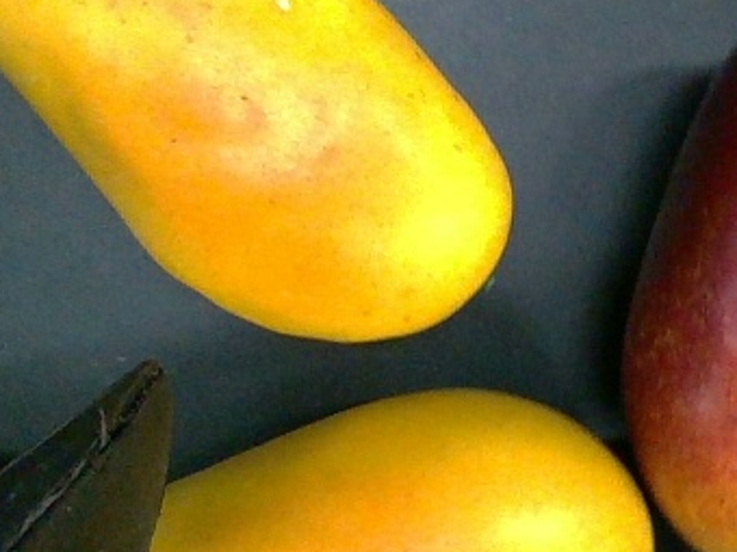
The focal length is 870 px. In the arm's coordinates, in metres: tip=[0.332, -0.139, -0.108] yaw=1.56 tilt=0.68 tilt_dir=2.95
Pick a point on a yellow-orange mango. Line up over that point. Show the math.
Yellow-orange mango: pixel (389, 540)
Spot straight below the gripper: (419, 361)
Gap right in the picture ≈ -0.010 m
Gap up in the picture ≈ -0.029 m
Picture right, in the arm's axes = (cos(yaw), sin(yaw)) = (cos(1.56), sin(1.56)) = (0.011, 1.000)
Picture up, in the arm's axes = (-sin(yaw), cos(yaw)) = (-1.000, 0.011)
Move = gap right × picture right + gap up × picture up = -0.010 × (0.011, 1.000) + (-0.029) × (-1.000, 0.011) = (0.029, -0.010) m
Goal = tip + move = (0.332, -0.139) + (0.029, -0.010) = (0.361, -0.149) m
Distance to move = √(0.029² + (-0.010)²) = 0.031 m
Already lined up (within 0.02 m)? 0.031 ≥ 0.02, so no
